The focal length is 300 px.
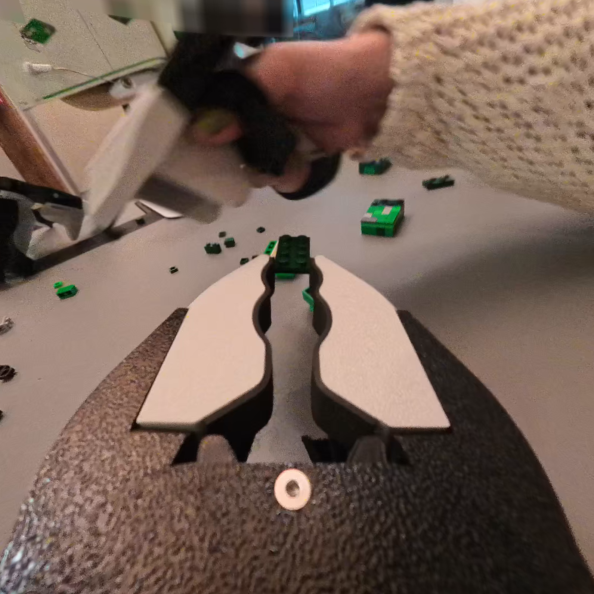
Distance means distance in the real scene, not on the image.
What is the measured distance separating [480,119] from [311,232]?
7.52 inches

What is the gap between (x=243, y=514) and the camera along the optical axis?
0.048 metres

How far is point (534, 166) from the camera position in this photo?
173 mm

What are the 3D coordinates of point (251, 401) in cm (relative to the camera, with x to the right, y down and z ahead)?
(-1.0, 2.3, 7.0)

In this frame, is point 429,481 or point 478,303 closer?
point 429,481

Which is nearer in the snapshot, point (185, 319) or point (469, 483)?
point (469, 483)

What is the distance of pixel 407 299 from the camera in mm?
233

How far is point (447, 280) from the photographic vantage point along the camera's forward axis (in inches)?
9.46

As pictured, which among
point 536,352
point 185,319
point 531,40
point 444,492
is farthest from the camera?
point 536,352

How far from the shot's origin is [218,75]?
11.8 cm

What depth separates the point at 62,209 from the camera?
39.9cm

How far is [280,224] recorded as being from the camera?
0.359 meters

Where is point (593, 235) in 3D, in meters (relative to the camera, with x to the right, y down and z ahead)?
(0.242, -0.051, 0.250)

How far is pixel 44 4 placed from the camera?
0.937ft

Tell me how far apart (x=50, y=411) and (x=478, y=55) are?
33.6cm

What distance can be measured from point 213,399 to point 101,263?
37.5 cm

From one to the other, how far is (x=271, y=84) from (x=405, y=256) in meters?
0.188

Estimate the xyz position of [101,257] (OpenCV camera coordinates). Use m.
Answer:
(-0.249, -0.051, 0.373)

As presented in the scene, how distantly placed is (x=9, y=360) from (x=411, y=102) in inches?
14.16

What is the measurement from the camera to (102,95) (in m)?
0.342

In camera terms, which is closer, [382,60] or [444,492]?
[444,492]

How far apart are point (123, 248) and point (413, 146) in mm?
361

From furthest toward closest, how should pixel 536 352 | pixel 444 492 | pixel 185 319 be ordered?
pixel 536 352, pixel 185 319, pixel 444 492
